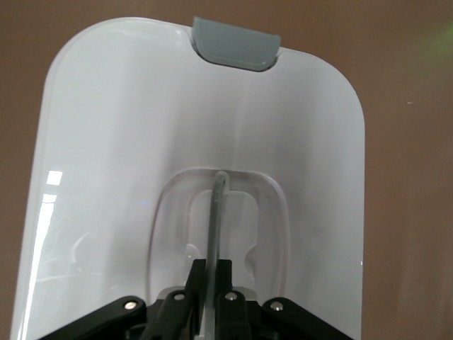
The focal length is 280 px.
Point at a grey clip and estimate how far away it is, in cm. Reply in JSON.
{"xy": [222, 44], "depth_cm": 18.4}
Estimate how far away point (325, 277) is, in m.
0.205
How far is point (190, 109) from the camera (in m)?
0.191
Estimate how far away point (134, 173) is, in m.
0.185
